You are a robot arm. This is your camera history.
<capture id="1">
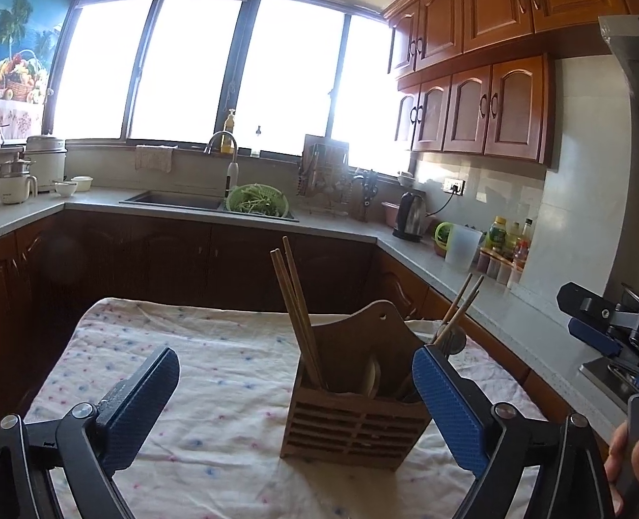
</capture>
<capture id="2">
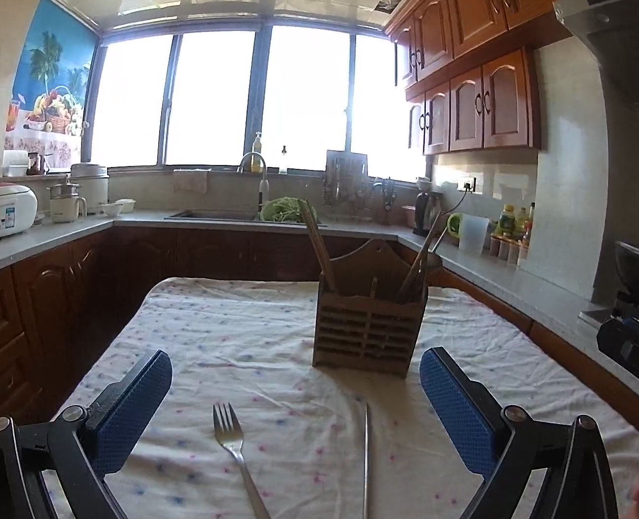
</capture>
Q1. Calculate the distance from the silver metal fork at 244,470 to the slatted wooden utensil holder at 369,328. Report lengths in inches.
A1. About 9.6 inches.

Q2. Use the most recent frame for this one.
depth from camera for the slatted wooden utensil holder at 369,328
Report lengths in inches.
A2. About 15.8 inches.

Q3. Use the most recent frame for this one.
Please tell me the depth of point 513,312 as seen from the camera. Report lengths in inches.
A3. About 26.1 inches.

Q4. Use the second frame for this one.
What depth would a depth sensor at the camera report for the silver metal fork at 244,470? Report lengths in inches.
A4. About 8.9 inches.

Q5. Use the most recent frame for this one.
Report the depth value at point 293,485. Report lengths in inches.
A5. About 8.6 inches.

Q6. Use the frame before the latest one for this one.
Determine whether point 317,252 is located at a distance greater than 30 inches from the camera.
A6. Yes.

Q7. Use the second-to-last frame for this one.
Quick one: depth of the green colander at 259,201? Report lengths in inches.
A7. About 56.9 inches.

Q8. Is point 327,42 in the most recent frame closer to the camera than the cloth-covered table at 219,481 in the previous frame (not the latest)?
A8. No.

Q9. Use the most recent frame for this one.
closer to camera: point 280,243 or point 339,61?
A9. Point 280,243.

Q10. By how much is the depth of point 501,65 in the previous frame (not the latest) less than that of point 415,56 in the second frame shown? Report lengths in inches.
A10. 22.6 inches.

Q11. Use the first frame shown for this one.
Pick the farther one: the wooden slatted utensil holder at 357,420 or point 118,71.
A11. Point 118,71.

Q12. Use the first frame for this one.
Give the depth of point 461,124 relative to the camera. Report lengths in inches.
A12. About 46.7 inches.

